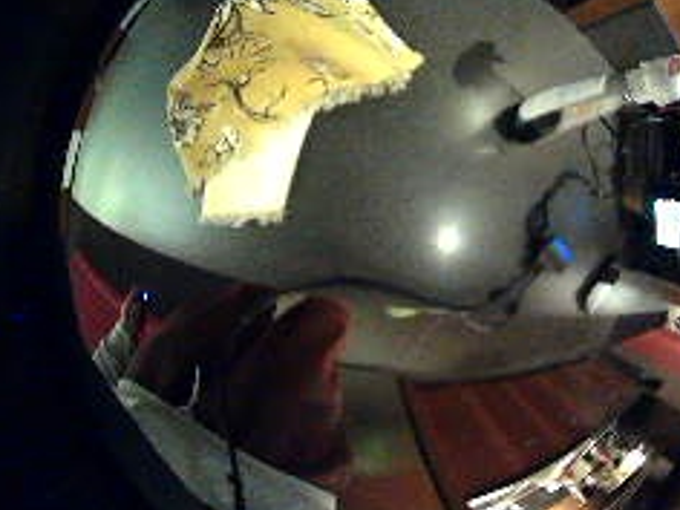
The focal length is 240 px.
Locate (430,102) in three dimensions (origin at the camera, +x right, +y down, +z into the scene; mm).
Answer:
(101, -191, 237)

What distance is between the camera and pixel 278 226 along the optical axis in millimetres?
296

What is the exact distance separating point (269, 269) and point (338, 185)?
141 millimetres

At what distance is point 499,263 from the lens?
292mm

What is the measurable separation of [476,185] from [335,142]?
0.19 meters

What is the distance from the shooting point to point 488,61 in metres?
0.21

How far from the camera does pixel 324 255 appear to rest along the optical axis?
11.93 inches

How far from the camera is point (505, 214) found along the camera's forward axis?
26.9 centimetres

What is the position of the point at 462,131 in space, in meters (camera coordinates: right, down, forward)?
(0.148, -0.160, 0.243)

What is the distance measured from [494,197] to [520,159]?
73 millimetres

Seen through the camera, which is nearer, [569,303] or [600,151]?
[600,151]

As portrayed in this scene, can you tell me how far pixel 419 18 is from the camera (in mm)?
201

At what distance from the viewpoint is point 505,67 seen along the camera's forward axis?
0.669 ft

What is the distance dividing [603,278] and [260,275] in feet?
2.21

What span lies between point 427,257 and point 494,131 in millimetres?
200

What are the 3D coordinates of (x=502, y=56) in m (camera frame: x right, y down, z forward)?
(0.211, -0.296, 0.199)

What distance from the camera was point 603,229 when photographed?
258 millimetres

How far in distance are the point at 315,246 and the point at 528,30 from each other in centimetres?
49.5

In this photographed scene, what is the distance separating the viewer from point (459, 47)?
206 millimetres

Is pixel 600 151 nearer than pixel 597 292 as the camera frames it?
Yes
